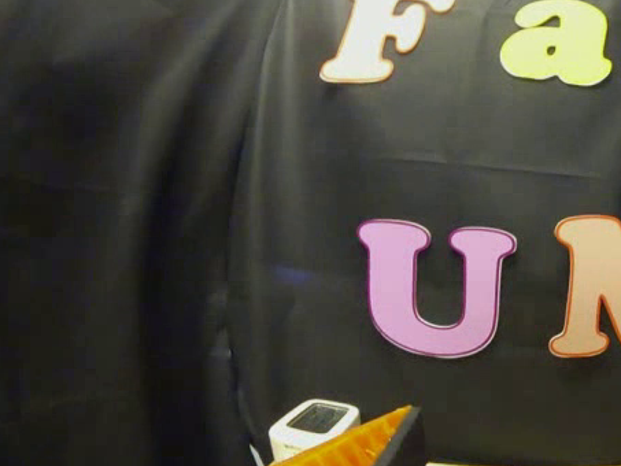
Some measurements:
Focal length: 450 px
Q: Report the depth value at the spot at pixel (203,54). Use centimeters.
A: About 86.7 cm.
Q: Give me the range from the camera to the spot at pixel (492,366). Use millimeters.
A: About 738 mm.
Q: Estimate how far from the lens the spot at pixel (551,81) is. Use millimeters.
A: About 670 mm.
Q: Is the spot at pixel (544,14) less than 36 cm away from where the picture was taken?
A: Nope.
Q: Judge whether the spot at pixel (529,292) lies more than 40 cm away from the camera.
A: Yep.
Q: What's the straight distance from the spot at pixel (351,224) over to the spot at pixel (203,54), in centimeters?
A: About 52.3 cm.
